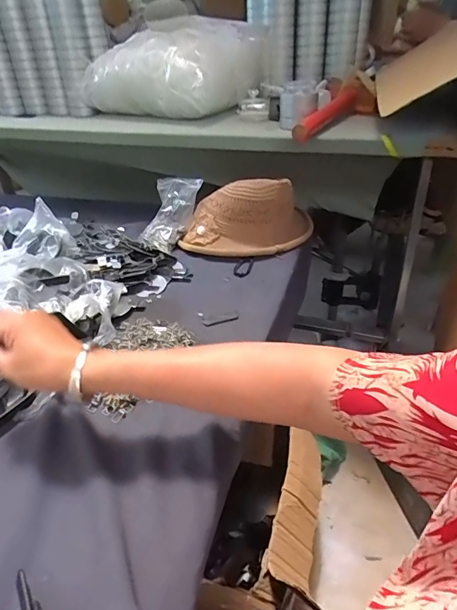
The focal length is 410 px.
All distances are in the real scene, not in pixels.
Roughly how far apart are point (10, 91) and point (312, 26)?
698mm

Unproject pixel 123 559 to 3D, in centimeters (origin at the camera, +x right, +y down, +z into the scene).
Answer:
(-8.7, 21.1, 34.1)

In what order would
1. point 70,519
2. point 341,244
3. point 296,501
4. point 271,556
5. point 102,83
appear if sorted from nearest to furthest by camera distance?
1. point 70,519
2. point 271,556
3. point 296,501
4. point 102,83
5. point 341,244

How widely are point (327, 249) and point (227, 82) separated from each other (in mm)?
1005

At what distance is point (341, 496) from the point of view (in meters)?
0.885

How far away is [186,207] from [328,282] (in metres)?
0.554

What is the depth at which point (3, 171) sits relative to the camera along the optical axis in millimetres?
1149

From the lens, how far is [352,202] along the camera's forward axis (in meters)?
0.873

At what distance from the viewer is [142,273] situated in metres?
0.678

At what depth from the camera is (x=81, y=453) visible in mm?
423

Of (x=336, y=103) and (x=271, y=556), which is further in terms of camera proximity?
(x=336, y=103)

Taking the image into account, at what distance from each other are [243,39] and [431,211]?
829 millimetres

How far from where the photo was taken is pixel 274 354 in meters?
0.368

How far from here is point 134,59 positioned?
81.5 cm

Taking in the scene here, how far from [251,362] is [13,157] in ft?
3.404

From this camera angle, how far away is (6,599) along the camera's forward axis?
1.046 ft

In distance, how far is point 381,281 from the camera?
1145 millimetres

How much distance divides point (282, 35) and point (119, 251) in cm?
57.0

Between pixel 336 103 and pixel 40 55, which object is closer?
pixel 336 103

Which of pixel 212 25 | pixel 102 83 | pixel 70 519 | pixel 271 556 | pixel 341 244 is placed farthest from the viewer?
pixel 341 244

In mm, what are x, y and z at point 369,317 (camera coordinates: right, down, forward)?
(417, 36, 1222)

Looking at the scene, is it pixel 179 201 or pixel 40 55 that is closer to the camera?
pixel 179 201

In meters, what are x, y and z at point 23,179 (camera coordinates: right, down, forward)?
(-0.582, -0.355, 1.169)
